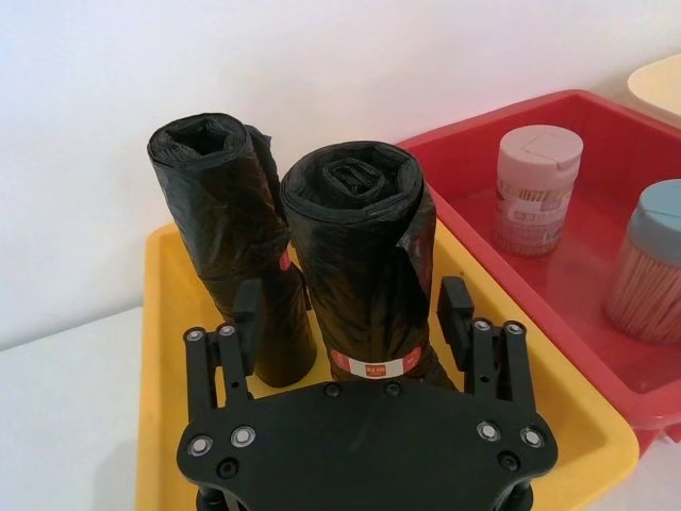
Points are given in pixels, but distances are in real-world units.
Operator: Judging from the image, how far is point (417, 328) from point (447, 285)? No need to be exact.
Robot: 2 cm.
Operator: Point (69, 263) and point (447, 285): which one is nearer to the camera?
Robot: Point (447, 285).
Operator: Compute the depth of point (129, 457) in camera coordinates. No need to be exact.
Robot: 24 cm.
